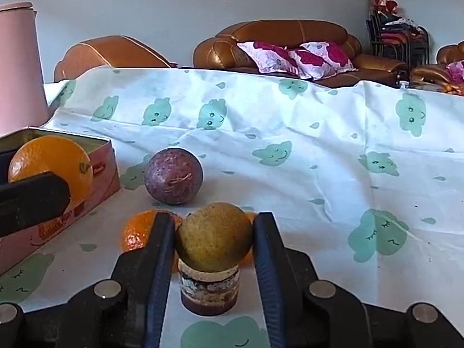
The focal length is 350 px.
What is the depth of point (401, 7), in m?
3.894
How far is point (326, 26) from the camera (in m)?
3.477
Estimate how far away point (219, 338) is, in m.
0.162
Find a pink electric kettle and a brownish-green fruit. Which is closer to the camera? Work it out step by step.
Pink electric kettle: pixel (4, 56), depth ~ 47.9 cm
Brownish-green fruit: pixel (213, 239), depth ~ 11.0 cm
Compare the depths: 11.0 < 47.9
Closer: brownish-green fruit
